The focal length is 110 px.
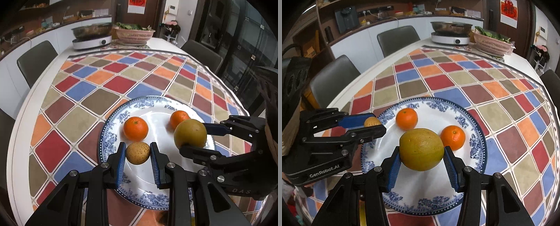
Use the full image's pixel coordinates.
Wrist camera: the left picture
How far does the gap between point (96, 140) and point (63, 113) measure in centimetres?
10.7

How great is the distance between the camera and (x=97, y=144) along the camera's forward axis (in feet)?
0.554

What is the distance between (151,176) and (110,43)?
0.733 meters

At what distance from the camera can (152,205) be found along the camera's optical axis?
108mm

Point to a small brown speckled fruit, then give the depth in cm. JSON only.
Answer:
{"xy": [138, 153], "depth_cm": 10.0}

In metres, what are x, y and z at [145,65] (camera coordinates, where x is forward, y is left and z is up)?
(0.356, -0.027, 0.190)

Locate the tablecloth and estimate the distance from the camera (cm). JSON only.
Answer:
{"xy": [112, 78], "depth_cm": 28.6}

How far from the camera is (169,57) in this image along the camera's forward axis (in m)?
0.456

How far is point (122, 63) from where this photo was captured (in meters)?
0.355

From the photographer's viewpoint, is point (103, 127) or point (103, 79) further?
point (103, 79)

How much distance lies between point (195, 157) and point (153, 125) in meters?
0.110

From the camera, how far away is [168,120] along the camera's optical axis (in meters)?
0.209

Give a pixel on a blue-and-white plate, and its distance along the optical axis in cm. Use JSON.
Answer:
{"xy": [111, 132], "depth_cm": 17.3}

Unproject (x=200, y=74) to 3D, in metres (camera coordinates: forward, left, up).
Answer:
(0.397, -0.285, 0.199)

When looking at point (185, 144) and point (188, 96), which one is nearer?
point (185, 144)

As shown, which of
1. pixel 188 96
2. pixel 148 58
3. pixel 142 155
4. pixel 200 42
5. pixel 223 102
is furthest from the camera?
pixel 200 42

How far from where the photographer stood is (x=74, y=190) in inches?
1.89

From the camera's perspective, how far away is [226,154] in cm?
17.3

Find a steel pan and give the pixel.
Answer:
(93, 30)

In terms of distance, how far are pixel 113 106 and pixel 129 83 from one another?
0.092 m

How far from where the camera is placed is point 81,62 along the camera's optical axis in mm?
351

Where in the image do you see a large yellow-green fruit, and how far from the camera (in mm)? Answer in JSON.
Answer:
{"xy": [190, 133], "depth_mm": 119}
